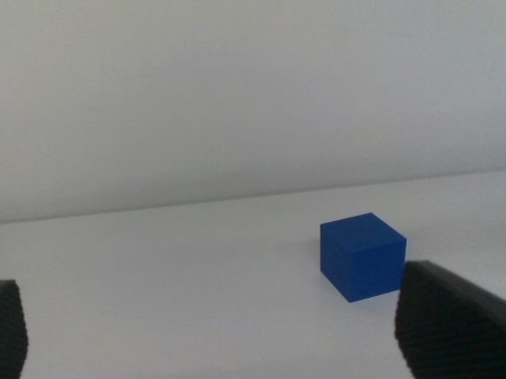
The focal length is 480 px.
find the forward offset of the blue cube from the fingertips along the gripper's pointing direction
I'd say 9.5 inches.

Determine if the blue cube is positioned left of the end effector. Reply YES or NO.
NO.

